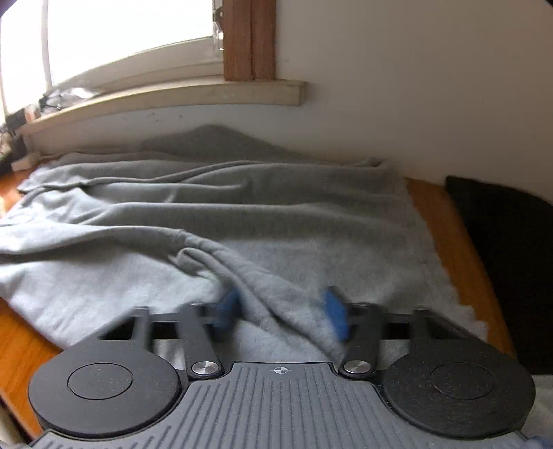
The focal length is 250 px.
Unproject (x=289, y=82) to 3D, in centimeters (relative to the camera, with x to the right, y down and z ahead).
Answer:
(1.1, -17.8, 28.3)

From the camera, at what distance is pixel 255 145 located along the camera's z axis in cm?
35.6

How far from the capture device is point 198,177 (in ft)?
0.882

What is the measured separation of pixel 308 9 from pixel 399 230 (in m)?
0.279

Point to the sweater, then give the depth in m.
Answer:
(242, 276), 0.166 m

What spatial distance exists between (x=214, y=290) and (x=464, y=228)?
271 millimetres

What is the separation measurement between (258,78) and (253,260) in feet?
0.794

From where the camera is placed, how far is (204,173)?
27.3cm

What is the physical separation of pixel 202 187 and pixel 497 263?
31.4cm

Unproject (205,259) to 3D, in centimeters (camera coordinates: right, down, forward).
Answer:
(-5.2, 2.1, 17.5)

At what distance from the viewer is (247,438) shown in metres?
0.034

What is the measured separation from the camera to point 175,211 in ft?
0.747

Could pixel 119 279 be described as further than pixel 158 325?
Yes

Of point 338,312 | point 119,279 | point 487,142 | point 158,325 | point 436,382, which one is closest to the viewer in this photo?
point 436,382

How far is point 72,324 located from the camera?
13.6cm

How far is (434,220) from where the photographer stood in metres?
0.256

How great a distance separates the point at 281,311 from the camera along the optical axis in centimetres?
14.5

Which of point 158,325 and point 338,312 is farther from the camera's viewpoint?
point 338,312
